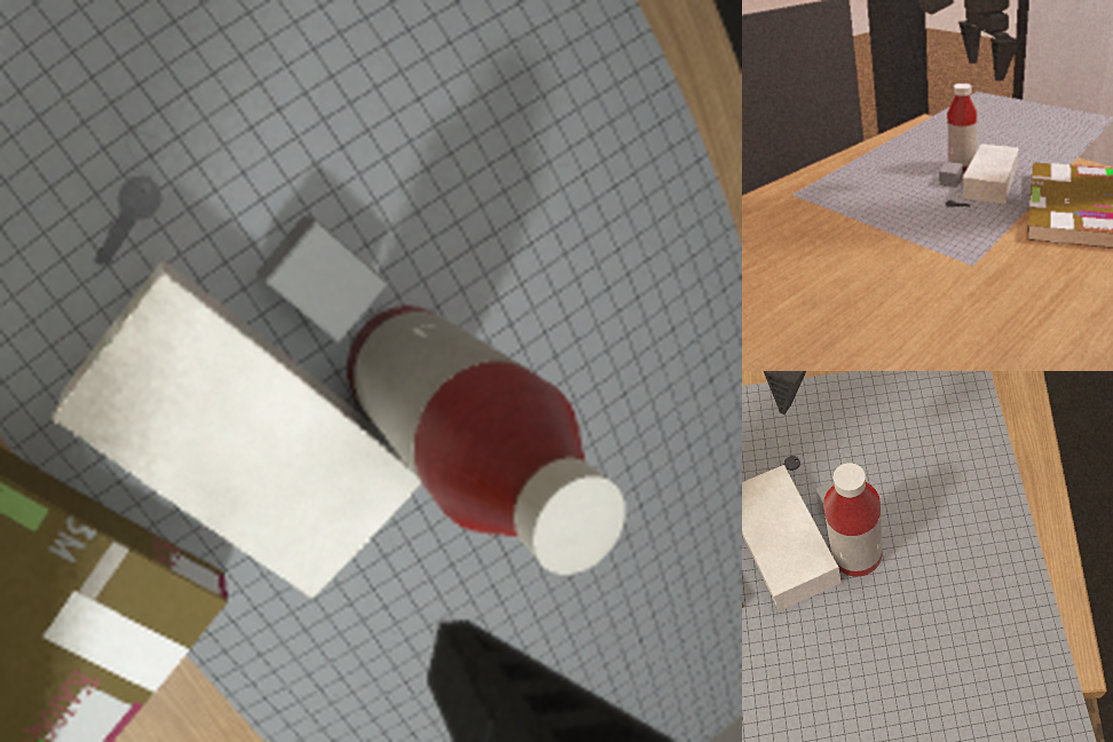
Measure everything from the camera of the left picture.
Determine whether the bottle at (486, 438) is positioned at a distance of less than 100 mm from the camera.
No.
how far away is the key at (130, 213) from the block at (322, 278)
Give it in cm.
The vector from the block at (322, 278) to the key at (130, 213) has a length of 8.7 cm.
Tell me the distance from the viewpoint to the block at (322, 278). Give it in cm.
The camera sees the block at (322, 278) at a depth of 30.1 cm.
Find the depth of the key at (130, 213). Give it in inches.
The distance between the lens and the key at (130, 213) is 11.8 in.
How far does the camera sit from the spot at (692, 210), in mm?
The distance between the lens and the spot at (692, 210) is 376 mm.
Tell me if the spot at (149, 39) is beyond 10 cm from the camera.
Yes.
